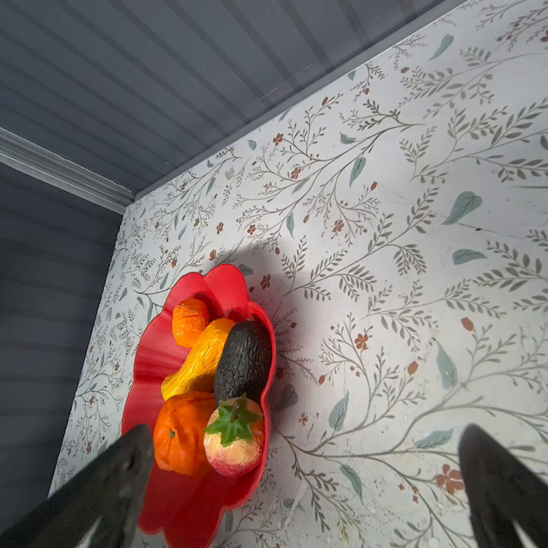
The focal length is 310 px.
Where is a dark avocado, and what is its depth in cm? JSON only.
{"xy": [245, 360], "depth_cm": 28.4}
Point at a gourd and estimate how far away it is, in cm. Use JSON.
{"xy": [196, 375], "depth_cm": 33.2}
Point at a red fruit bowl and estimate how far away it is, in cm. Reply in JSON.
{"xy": [187, 503], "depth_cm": 29.8}
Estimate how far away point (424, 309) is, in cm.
24.2
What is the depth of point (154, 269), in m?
0.549
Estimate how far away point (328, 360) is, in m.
0.282
